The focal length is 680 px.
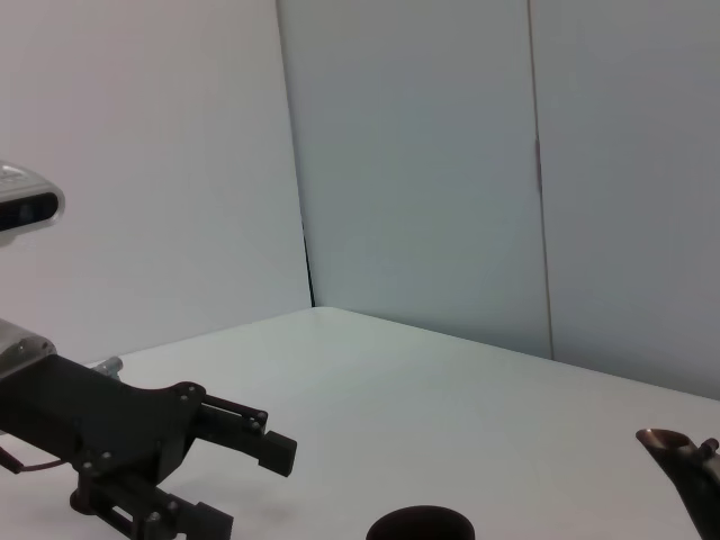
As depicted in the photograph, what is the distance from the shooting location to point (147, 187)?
77.9cm

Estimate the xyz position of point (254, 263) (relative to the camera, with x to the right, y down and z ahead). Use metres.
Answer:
(-0.145, -0.010, 0.878)

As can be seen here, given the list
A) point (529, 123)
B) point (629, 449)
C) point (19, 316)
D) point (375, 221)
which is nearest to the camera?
point (629, 449)

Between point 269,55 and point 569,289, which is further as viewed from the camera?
point 269,55

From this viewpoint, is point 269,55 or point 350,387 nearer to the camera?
point 350,387

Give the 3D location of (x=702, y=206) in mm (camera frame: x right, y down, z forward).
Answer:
(244, -48, 502)

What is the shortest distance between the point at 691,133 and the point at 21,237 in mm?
627

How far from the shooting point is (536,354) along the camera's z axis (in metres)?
0.67

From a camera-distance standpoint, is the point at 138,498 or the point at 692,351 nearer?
the point at 138,498

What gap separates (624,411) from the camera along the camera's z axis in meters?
0.51

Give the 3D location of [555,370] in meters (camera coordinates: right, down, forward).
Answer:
(0.164, 0.087, 0.596)

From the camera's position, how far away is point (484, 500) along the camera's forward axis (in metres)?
0.41

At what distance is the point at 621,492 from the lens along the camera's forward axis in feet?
1.32

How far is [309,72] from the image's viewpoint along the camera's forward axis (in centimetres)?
83.7

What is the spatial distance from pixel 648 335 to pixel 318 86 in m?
0.48

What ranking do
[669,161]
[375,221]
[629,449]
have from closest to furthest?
[629,449], [669,161], [375,221]

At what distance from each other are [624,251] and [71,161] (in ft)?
1.83

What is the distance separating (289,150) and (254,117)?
0.06m

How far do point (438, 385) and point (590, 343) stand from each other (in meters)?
0.14

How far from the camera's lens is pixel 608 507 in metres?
0.39

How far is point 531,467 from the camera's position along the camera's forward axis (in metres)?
0.44

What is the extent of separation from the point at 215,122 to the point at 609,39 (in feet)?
1.54

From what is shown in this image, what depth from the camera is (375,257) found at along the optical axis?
823 millimetres
